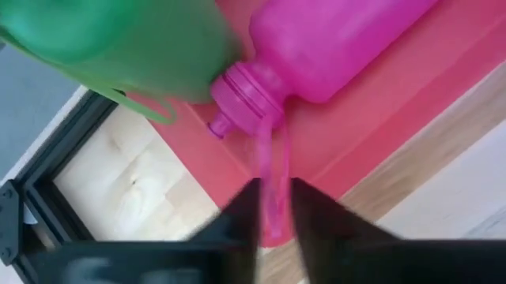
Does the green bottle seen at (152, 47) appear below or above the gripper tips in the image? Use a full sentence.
The green bottle seen at (152, 47) appears above the gripper tips in the image.
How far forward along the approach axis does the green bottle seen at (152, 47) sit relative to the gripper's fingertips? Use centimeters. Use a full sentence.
Ignoring sideways offset, the green bottle seen at (152, 47) is ahead of the fingertips along the tool axis by 1.8 cm.
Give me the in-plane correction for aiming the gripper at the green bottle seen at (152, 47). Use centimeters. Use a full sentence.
The sideways and vertical offset from the gripper's axis to the green bottle seen at (152, 47) is 5.3 cm left and 5.7 cm up.
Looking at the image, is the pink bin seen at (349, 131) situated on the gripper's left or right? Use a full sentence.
The lateral correction needed for the pink bin seen at (349, 131) is to the right.
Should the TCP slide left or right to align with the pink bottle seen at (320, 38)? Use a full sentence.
Aligning the TCP with the pink bottle seen at (320, 38) requires a shift to the right.
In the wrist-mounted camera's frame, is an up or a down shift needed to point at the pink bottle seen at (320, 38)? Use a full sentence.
Judging by the wrist camera, the tool tip reaches alignment with the pink bottle seen at (320, 38) by moving up.
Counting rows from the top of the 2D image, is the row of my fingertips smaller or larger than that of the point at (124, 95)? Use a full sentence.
The row number is larger for the fingertips.
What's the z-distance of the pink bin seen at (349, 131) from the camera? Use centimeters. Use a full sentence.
In this image, the depth of the pink bin seen at (349, 131) is roughly 19.7 cm.
